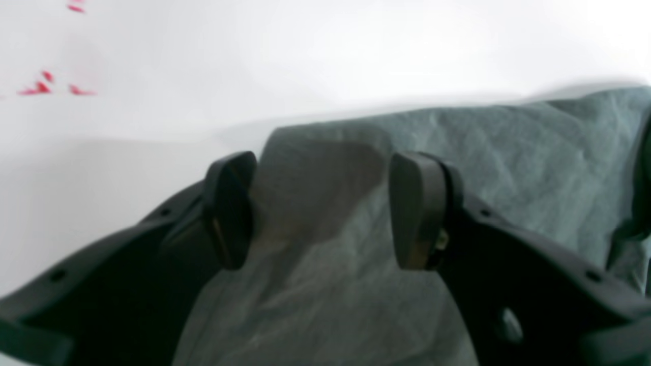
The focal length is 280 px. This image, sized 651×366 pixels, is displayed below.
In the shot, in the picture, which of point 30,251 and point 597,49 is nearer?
point 30,251

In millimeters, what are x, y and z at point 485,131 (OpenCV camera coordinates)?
(77, -27, 137)

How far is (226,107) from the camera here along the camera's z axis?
0.12 meters

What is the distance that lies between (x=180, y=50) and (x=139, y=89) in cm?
2.4

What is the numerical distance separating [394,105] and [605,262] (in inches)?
6.17

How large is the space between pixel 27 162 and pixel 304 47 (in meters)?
0.12

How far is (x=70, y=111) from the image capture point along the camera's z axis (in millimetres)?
109

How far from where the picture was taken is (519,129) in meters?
0.14

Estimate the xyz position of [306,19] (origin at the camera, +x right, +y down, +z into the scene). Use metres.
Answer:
(-0.011, -0.074, 0.122)

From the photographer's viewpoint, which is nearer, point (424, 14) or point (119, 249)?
point (119, 249)

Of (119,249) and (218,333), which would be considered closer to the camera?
(119,249)

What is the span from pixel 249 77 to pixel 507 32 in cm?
13.4

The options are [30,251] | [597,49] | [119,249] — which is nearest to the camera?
[119,249]

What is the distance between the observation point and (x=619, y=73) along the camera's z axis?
16.2 cm

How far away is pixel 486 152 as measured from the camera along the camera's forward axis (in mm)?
138

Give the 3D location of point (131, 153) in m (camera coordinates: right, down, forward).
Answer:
(-0.084, -0.014, 0.116)

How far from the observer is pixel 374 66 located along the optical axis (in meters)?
0.13

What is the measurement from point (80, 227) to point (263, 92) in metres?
0.10

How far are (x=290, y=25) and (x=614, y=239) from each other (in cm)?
21.3

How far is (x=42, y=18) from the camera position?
103 millimetres

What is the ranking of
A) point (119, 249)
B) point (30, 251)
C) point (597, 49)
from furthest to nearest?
1. point (597, 49)
2. point (30, 251)
3. point (119, 249)

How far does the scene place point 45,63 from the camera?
0.10m

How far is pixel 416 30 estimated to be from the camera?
0.436 ft
